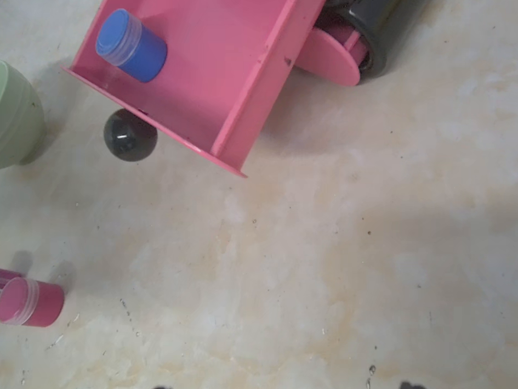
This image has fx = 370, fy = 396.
- In the real world, how wide is the blue can located at (129, 46)?
- 2.9 cm.
- How far is the blue can located at (129, 46) from me, looking through this camera?
- 23.1 cm.
